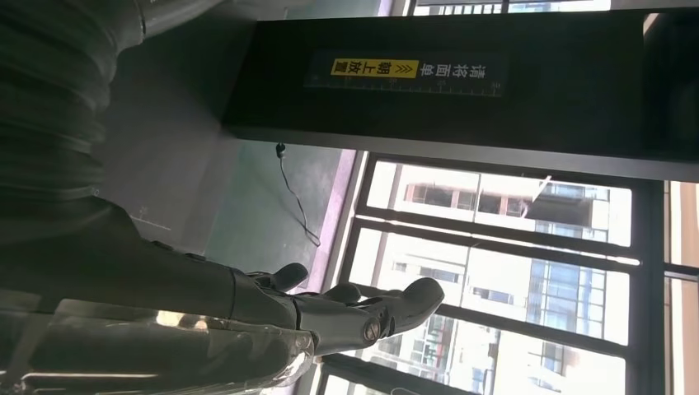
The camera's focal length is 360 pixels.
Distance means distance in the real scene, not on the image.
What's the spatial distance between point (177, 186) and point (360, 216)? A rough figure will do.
Estimated: 1026 mm.
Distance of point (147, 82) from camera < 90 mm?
no
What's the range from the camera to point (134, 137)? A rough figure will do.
Somewhere near 160 mm.
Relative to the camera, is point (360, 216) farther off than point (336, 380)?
yes
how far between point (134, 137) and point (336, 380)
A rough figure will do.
Roughly 986 mm.
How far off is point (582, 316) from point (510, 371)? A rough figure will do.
Roughly 227 mm in a straight line.
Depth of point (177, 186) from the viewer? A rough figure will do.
That's 186 mm.
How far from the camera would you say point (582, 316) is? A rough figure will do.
Its depth is about 883 mm.
